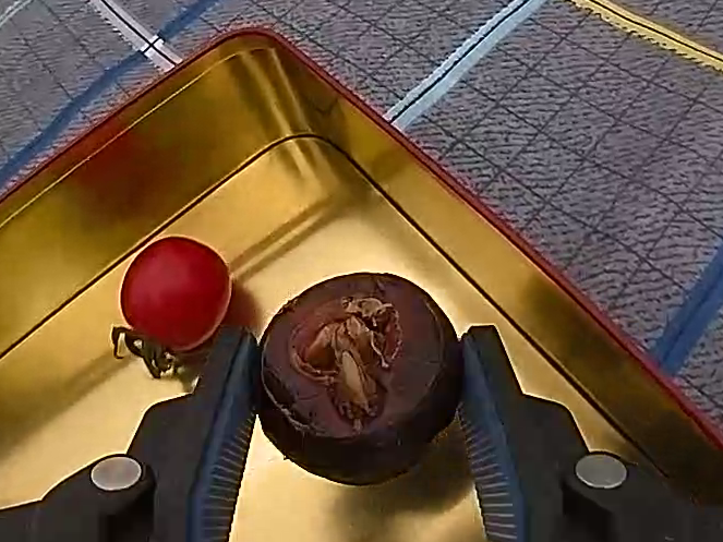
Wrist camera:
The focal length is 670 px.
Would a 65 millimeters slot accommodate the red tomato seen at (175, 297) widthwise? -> Yes.
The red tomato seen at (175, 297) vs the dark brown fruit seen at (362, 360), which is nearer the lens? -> The dark brown fruit.
